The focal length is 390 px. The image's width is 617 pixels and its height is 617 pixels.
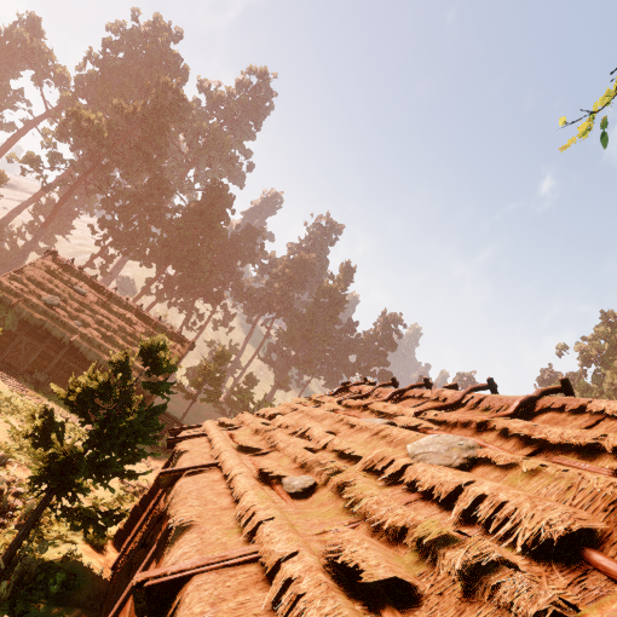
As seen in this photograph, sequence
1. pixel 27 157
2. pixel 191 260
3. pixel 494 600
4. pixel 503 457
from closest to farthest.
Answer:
pixel 494 600
pixel 503 457
pixel 27 157
pixel 191 260

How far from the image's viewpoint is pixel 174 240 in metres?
55.2

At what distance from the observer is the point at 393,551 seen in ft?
10.5

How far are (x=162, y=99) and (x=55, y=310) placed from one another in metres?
40.4

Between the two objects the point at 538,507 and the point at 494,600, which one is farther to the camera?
the point at 538,507

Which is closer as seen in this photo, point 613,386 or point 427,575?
point 427,575

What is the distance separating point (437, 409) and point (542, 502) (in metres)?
4.48

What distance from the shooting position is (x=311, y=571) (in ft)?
9.25

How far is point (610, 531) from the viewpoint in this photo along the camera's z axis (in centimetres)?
283

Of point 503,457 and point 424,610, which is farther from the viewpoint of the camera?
point 503,457

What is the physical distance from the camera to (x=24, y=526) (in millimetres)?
8472

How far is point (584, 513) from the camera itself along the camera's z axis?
117 inches

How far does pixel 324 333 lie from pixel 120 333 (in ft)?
136

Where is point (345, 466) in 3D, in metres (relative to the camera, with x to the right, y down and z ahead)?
(0.52, 2.25, 5.41)

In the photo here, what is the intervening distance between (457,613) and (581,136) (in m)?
4.91

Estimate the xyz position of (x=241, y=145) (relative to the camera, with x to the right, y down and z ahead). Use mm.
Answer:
(-13344, -32085, 78272)

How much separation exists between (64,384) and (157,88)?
45550mm

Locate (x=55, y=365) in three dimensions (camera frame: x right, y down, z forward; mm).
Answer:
(-16520, 3800, 25238)

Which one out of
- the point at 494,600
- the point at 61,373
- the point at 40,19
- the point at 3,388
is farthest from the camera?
the point at 40,19

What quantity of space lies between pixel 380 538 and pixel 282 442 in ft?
14.4

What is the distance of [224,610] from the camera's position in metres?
2.80

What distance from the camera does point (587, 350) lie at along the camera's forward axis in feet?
188

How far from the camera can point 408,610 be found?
247cm
